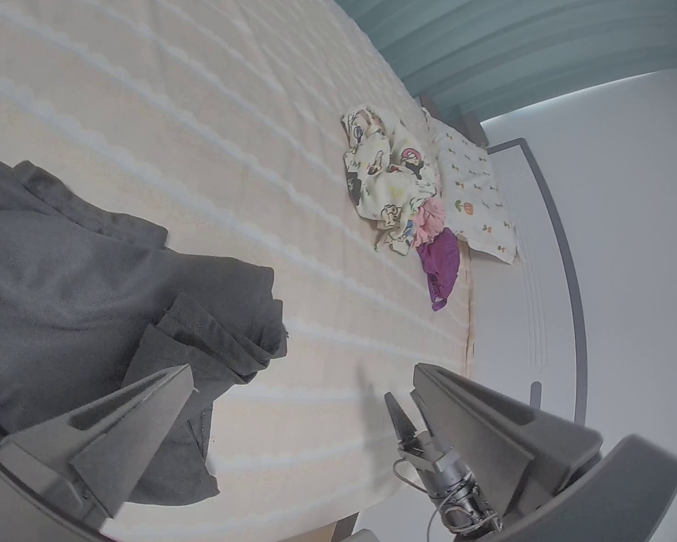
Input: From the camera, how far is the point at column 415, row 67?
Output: Roughly 43 inches from the viewpoint.
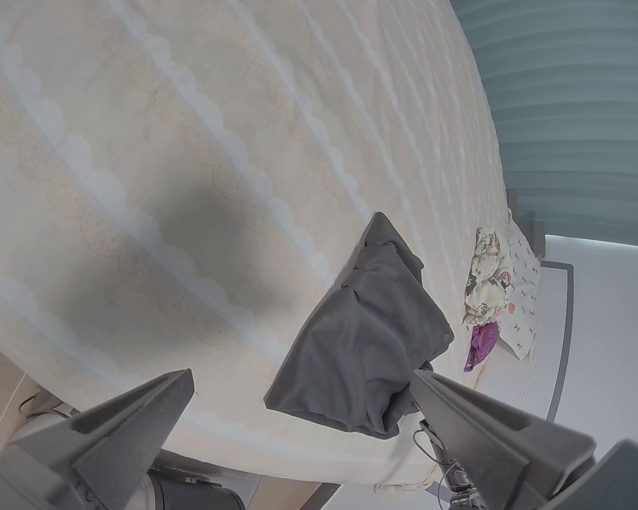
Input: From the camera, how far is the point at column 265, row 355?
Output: Roughly 7 inches from the viewpoint.
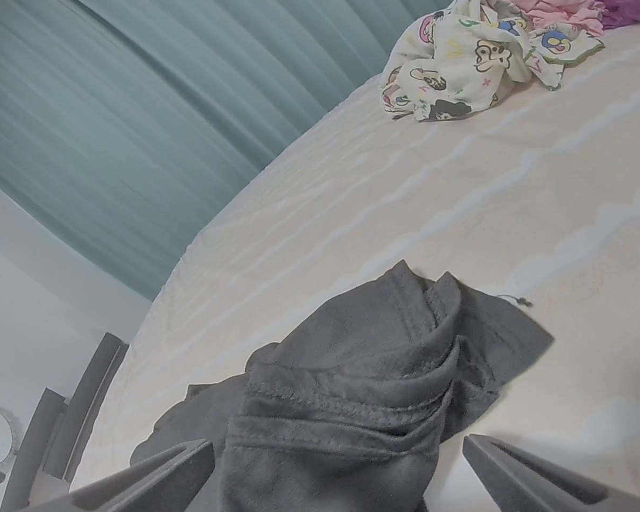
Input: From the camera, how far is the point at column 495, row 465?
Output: Roughly 2 inches from the viewpoint.
